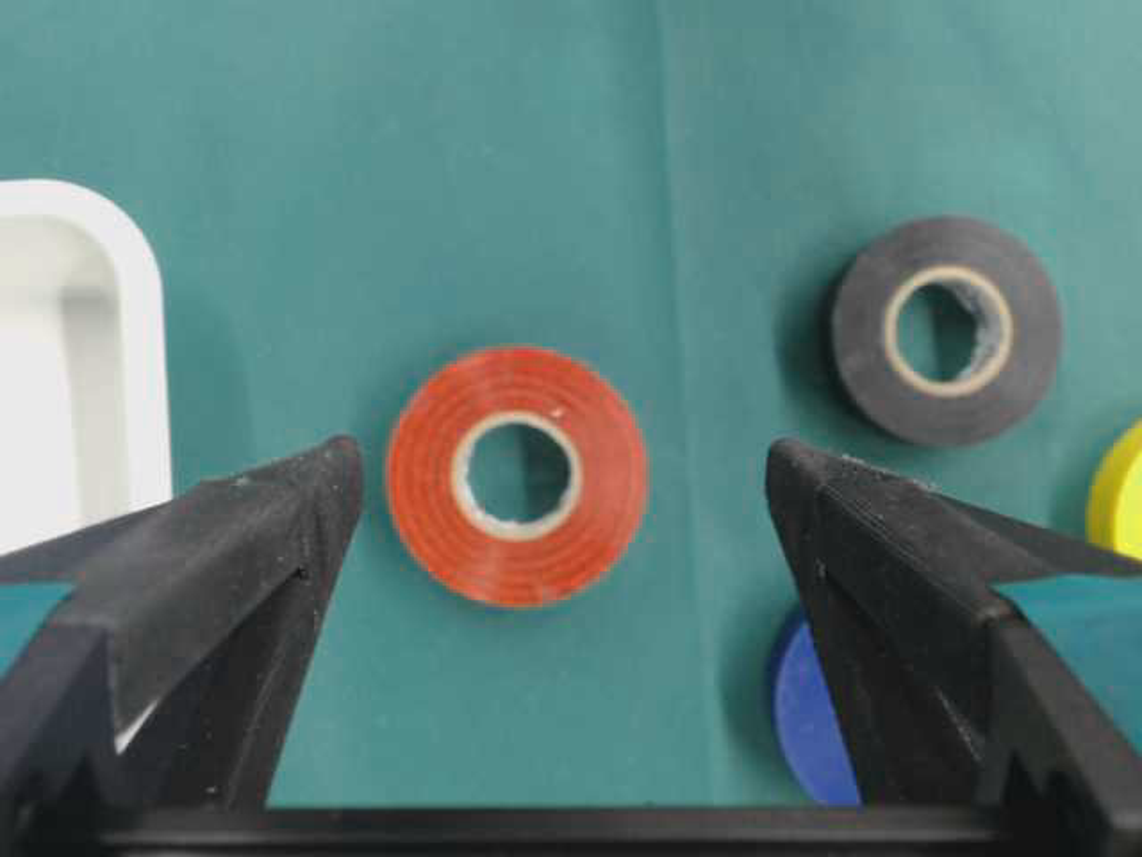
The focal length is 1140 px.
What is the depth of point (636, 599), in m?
0.344
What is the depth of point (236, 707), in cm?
13.1
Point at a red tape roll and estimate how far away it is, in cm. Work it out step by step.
Pixel: (509, 563)
Endpoints: (425, 385), (608, 568)
Size in pixels = √((608 − 425)² + (568 − 385)²) = 259 px
Physical size ≈ 7.4 cm
Depth = focal length × physical size ÷ size in pixels = 1140 × 7.4 ÷ 259 = 32.6 cm
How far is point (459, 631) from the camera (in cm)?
34.4
